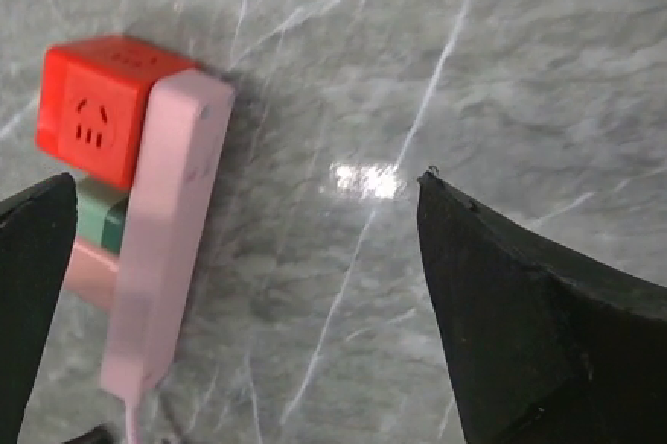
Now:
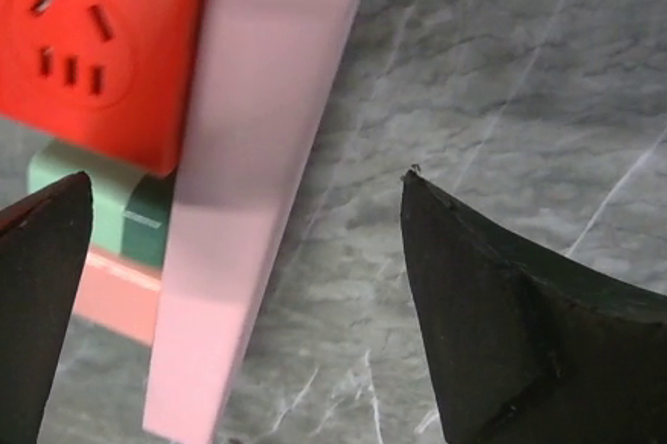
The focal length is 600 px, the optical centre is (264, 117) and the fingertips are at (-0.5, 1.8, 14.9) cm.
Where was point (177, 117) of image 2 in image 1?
[131, 162]
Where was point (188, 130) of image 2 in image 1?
[137, 170]
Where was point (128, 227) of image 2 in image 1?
[106, 226]
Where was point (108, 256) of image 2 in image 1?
[92, 247]
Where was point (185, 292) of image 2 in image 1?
[130, 274]
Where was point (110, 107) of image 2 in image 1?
[103, 154]
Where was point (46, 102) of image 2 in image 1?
[77, 151]
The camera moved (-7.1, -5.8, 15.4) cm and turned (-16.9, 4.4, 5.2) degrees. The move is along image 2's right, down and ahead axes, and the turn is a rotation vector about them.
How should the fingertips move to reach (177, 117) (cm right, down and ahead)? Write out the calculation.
In image 1: (131, 162)
Lens distortion: small
Corrected for the turn = (131, 162) rotated by (16.9, -4.4, -5.2) degrees = (75, -3)
Disparity in y = -3 − 117 = -120 px
Pixels from centre = -3 − 117 = -120 px
Depth = (focal length × move down − pixels from centre × move ahead) / disparity = (600 × (-5.8) − (-120) × 15.4) / (-120) = (-3480 − (-1848)) / (-120) = -1632 / (-120) = 13.6 cm
Right of the camera = (x − centre x) × depth / focal length = (177 − 264) × 13.6 / 600 = -2.0 cm
Down from the camera = (y − centre y) × depth / focal length = (117 − 117) × 13.6 / 600 = 0.0 cm
From the fingertips = (right, down, depth) − fingertips = (-2.0, 0.0, 13.6) − (-0.5, 1.8, 14.9) = (-1.5, -1.8, -1.3) cm
Between the fingers? no
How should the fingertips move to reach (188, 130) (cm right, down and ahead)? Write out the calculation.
In image 1: (137, 170)
Lens distortion: small
Corrected for the turn = (137, 170) rotated by (16.9, -4.4, -5.2) degrees = (83, 5)
Disparity in y = 5 − 130 = -125 px
Pixels from centre = 5 − 117 = -112 px
Depth = (focal length × move down − pixels from centre × move ahead) / disparity = (600 × (-5.8) − (-112) × 15.4) / (-125) = (-3480 − (-1724.8)) / (-125) = -1755.2 / (-125) = 14.0 cm
Right of the camera = (x − centre x) × depth / focal length = (188 − 264) × 14.0 / 600 = -1.8 cm
Down from the camera = (y − centre y) × depth / focal length = (130 − 117) × 14.0 / 600 = 0.3 cm
From the fingertips = (right, down, depth) − fingertips = (-1.8, 0.3, 14.0) − (-0.5, 1.8, 14.9) = (-1.3, -1.5, -0.9) cm
Between the fingers? maybe
